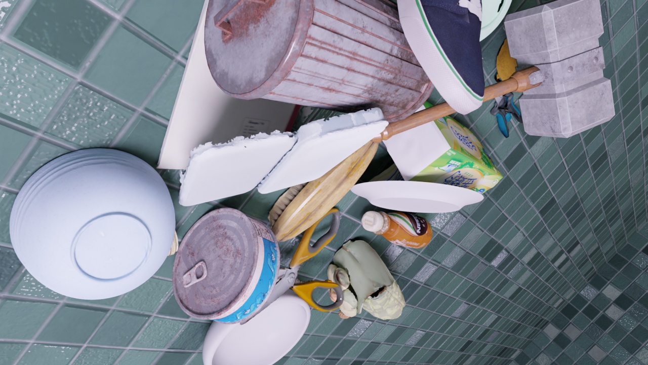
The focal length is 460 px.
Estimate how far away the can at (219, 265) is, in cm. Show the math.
Edges: (225, 207), (225, 323)
True span across the view ≈ 13.6 cm
Span in the image = 323 - 207 = 116 px
Depth = focal length * true span / span in the image = 460 * 13.6 / 116 = 53.9 cm
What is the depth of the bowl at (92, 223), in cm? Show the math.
Edges: (9, 223), (175, 223)
True span across the view ≈ 15.7 cm
Span in the image = 175 - 9 = 166 px
Depth = focal length * true span / span in the image = 460 * 15.7 / 166 = 43.5 cm
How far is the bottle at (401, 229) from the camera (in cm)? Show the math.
Edges: (361, 218), (432, 236)
True span across the view ≈ 12.6 cm
Span in the image = sqrt((432 - 361)^2 + (236 - 218)^2) = 73 px
Depth = focal length * true span / span in the image = 460 * 12.6 / 73 = 79.4 cm
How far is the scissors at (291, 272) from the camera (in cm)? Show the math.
Edges: (330, 209), (251, 318)
True span across the view ≈ 19.4 cm
Span in the image = sqrt((330 - 251)^2 + (318 - 209)^2) = 135 px
Depth = focal length * true span / span in the image = 460 * 19.4 / 135 = 66.1 cm
